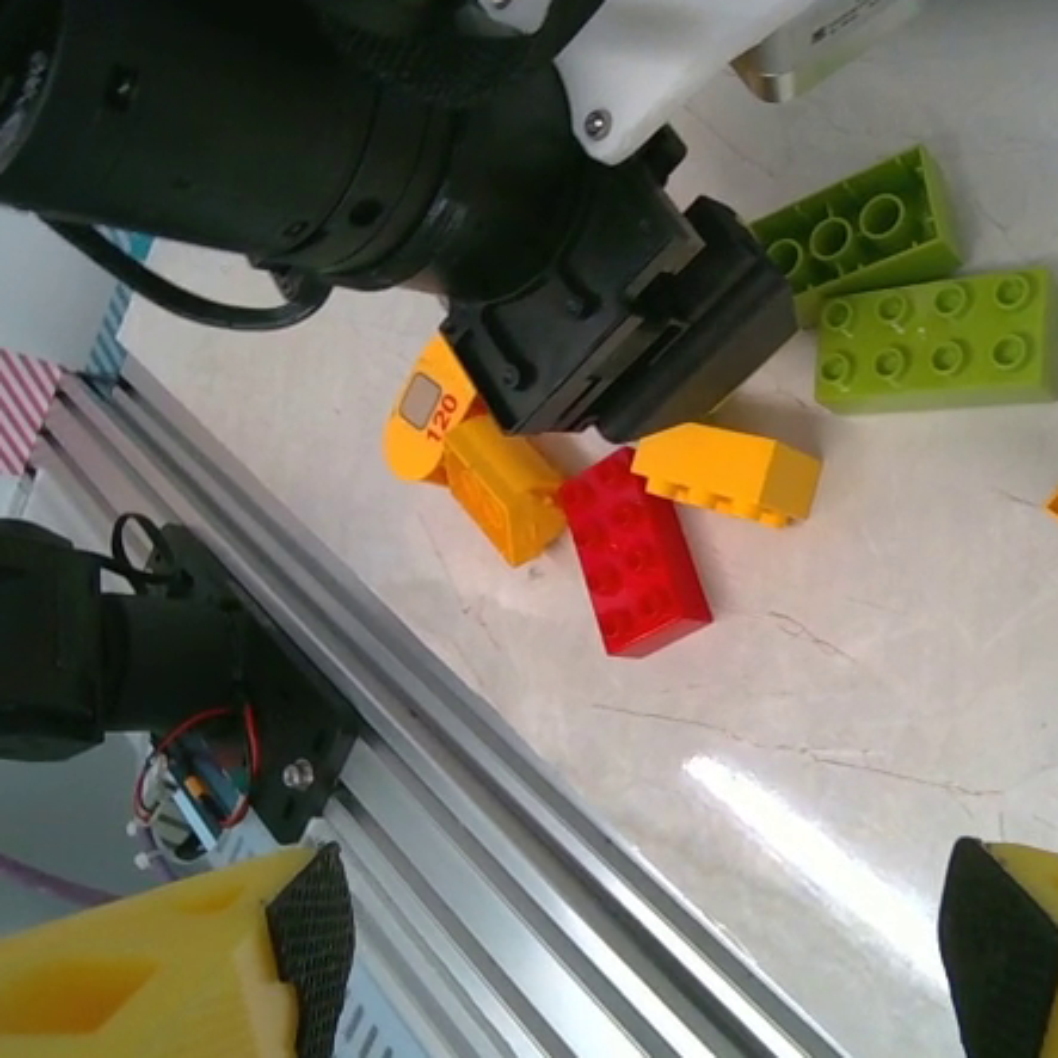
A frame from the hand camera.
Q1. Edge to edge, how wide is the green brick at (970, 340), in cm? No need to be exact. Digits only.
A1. 3

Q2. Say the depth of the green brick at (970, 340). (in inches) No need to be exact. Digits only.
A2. 10

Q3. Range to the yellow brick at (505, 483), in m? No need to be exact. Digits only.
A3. 0.33

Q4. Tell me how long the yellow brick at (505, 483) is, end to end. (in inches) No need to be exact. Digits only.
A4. 2

